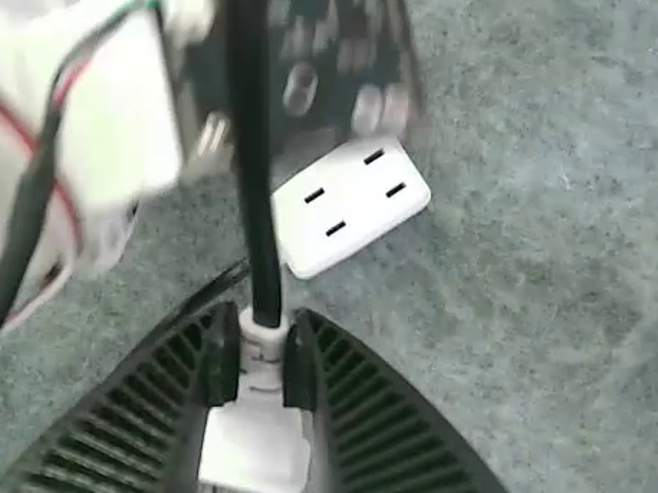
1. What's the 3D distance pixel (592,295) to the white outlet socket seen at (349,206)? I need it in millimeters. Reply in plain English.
Between pixel (592,295) and the white outlet socket seen at (349,206), the distance is 85mm.
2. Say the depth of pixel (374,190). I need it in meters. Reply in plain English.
Pixel (374,190) lies at roughly 0.197m from the camera.
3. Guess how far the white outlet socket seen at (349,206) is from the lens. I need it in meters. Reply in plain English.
From the viewpoint of this photo, the white outlet socket seen at (349,206) is 0.196m away.
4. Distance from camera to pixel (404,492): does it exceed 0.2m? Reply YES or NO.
NO
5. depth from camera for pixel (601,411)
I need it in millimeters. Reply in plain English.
Pixel (601,411) is at a depth of 213mm.
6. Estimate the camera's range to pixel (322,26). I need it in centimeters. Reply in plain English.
In this image, the depth of pixel (322,26) is roughly 9.5cm.
